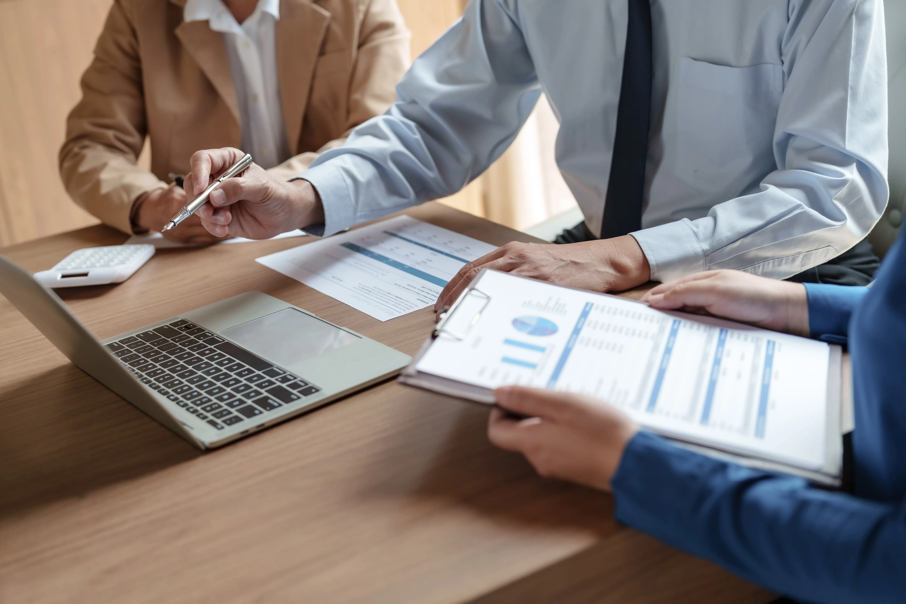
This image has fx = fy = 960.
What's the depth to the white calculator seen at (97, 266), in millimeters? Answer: 1000 mm
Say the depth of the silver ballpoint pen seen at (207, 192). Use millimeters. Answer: 946 mm
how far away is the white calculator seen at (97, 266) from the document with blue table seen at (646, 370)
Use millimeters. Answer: 598 mm
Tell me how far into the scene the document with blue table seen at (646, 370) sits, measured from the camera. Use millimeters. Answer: 701 mm
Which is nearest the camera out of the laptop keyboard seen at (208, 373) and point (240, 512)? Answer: point (240, 512)
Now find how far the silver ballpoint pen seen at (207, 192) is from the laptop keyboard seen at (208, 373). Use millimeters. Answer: 224 mm
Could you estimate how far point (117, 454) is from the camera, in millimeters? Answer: 731 mm
